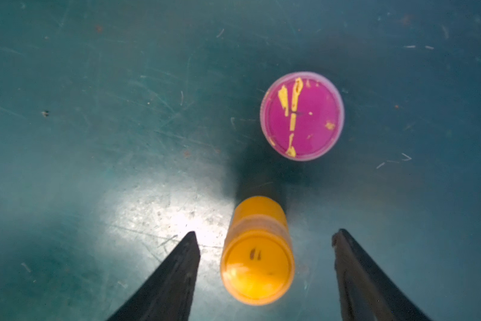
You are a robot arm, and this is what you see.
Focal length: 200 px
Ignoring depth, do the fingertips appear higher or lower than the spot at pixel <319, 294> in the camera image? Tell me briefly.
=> The fingertips are higher in the camera image.
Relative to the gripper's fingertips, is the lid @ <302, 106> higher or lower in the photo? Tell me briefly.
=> The lid @ <302, 106> is higher in the photo.
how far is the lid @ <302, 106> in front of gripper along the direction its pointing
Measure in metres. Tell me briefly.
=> 0.014 m in the pointing direction.
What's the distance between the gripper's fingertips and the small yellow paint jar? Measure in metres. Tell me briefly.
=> I'd put it at 0.010 m.
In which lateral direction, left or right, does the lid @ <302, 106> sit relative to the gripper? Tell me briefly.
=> I'm going with right.
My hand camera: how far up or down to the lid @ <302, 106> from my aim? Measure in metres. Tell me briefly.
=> Just 0.060 m up.
